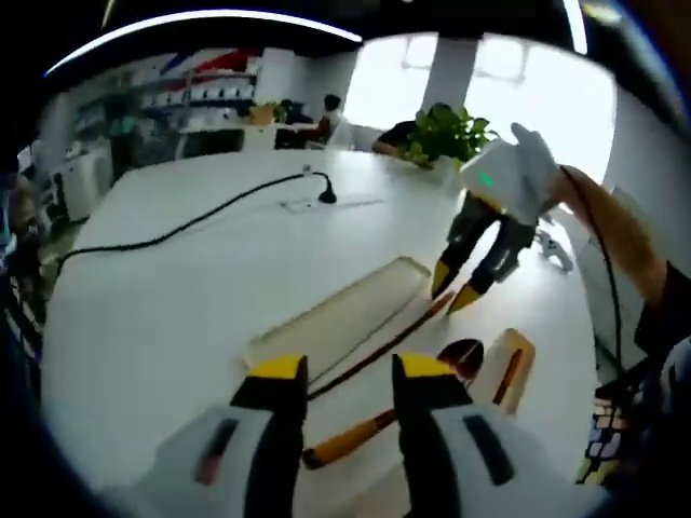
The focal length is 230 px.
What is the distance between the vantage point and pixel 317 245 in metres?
0.298

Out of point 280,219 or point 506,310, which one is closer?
point 506,310

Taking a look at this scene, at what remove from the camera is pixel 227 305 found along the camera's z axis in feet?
0.607

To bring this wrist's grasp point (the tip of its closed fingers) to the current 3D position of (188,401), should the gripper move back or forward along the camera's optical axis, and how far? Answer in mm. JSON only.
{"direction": "back", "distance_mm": 22}

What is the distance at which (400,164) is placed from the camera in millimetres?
1038

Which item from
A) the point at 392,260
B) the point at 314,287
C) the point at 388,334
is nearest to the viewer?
the point at 388,334

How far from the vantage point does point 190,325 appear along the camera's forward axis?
15.5 cm

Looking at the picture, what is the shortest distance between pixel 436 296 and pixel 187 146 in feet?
12.654

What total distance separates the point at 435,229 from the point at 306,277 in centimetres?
29.8

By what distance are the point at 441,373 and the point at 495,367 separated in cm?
16.1

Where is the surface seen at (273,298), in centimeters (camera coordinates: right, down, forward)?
(-7.5, 4.1, 20.7)

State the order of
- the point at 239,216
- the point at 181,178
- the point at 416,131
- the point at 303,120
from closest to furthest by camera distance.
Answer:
the point at 239,216
the point at 181,178
the point at 416,131
the point at 303,120

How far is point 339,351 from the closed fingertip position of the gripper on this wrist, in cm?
5.6

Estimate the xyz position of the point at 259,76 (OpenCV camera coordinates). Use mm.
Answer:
(-1782, -3492, 3067)

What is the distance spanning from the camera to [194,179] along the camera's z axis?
442 mm

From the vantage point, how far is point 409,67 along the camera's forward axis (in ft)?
7.308

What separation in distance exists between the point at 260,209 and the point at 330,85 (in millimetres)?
4502

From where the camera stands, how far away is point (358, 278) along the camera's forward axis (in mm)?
250

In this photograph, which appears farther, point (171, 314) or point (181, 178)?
point (181, 178)

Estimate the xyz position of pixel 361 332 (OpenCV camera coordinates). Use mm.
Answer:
(9, 69, 193)

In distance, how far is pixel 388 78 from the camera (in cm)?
255.0

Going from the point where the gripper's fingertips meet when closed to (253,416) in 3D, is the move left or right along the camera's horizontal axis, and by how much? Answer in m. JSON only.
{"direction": "left", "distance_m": 0.031}

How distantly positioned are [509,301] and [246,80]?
4943 millimetres

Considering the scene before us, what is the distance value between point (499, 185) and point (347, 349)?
17.3 centimetres

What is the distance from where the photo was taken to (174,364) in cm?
12.1

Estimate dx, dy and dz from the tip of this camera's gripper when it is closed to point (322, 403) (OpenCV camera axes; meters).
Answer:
(-0.018, 0.053, 0.009)

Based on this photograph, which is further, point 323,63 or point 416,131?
point 323,63
